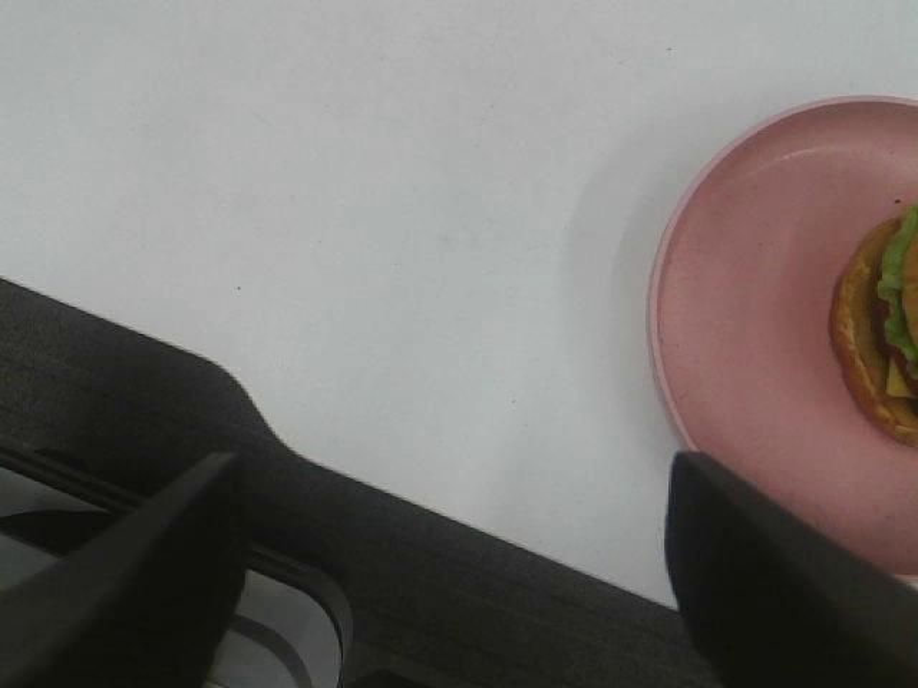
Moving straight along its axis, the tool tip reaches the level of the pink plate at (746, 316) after 19 cm.
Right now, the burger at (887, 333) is 22 cm from the gripper tips.
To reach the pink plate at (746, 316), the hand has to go right.
